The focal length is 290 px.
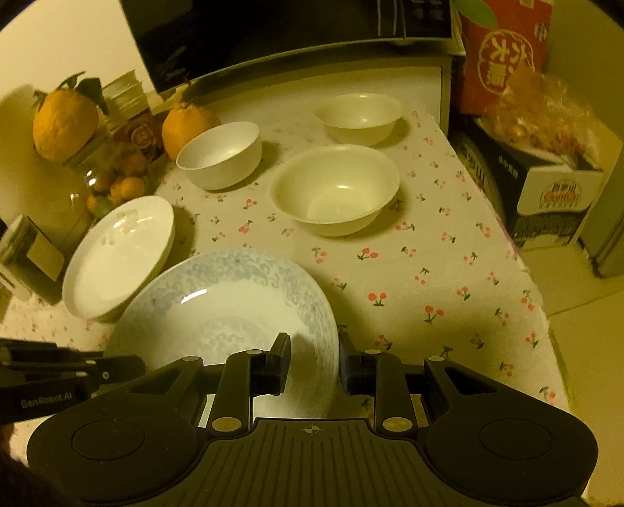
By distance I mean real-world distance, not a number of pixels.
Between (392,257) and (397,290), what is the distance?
32mm

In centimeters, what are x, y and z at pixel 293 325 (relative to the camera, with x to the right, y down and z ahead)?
(-1.1, 4.2, 16.5)

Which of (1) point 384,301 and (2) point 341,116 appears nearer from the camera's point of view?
(1) point 384,301

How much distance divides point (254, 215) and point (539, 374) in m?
0.293

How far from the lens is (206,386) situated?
81mm

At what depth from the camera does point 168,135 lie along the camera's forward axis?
1.167ft

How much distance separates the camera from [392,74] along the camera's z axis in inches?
15.37

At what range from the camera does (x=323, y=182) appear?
0.961 ft

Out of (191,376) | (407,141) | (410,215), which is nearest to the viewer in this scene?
(191,376)

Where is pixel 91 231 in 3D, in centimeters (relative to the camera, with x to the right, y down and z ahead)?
(-29.0, -3.4, 30.3)

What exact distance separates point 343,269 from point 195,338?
0.126 meters

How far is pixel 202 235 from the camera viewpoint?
0.295 metres

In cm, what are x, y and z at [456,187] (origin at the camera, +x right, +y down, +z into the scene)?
(14.8, -6.9, 27.0)

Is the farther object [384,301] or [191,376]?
[384,301]

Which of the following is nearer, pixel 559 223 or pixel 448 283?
pixel 448 283

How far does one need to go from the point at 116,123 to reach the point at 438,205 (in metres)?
0.452

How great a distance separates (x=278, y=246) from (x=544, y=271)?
61.6cm

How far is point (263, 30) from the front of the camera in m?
0.295

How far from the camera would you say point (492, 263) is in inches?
8.16

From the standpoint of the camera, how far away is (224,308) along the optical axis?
0.190m

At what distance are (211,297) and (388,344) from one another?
0.416 ft

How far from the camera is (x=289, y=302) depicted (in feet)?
0.564

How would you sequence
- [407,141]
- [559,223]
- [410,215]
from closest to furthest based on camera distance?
[410,215] → [407,141] → [559,223]
